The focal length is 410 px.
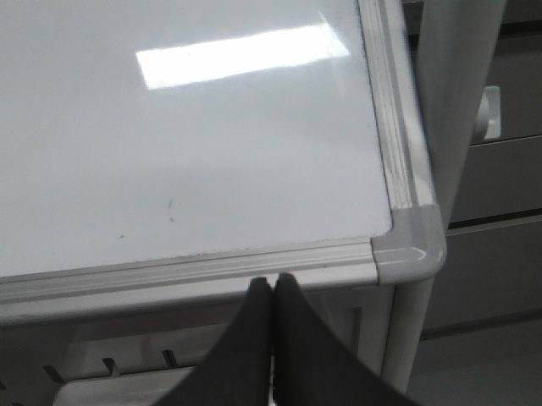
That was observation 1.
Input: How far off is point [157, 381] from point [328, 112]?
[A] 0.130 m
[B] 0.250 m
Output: B
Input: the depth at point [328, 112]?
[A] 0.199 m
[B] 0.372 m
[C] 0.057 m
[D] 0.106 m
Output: A
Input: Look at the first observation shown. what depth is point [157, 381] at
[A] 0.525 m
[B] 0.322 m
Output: B
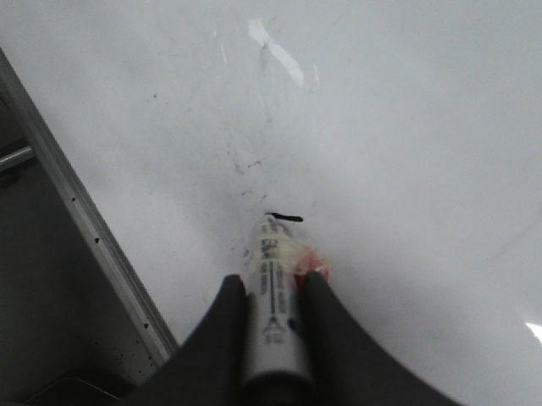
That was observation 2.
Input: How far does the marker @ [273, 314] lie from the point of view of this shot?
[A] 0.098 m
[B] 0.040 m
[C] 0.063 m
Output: A
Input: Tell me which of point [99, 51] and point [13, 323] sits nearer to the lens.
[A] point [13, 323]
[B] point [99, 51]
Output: B
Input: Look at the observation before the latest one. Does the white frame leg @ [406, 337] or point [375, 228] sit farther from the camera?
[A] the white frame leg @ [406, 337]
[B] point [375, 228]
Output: A
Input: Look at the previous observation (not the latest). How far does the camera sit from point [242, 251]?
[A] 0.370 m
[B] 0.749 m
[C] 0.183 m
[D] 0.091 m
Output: C
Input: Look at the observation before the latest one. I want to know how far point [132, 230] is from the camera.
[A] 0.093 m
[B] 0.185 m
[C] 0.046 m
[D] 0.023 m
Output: B
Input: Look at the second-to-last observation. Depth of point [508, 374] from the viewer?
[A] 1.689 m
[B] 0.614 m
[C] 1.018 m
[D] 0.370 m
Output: C
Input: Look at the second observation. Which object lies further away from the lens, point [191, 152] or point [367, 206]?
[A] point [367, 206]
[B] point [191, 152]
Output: B
